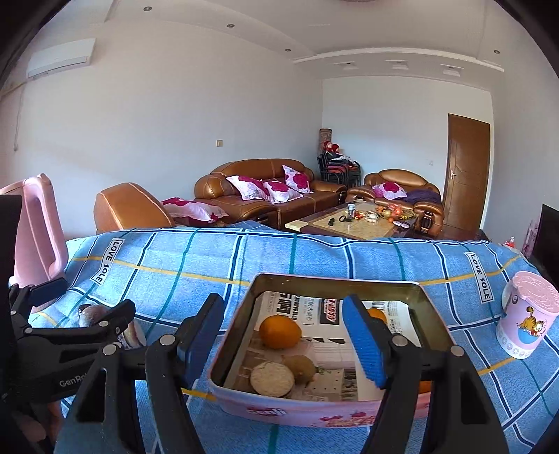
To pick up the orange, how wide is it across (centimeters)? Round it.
4 cm
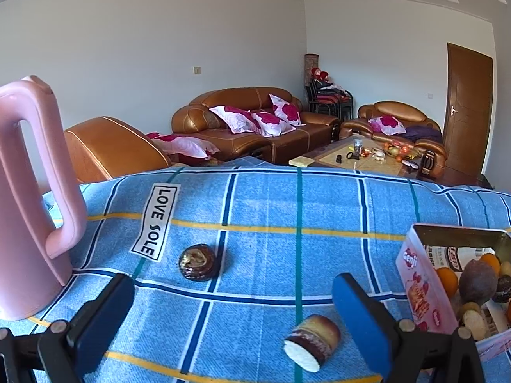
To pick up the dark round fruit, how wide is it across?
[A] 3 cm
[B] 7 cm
[A]
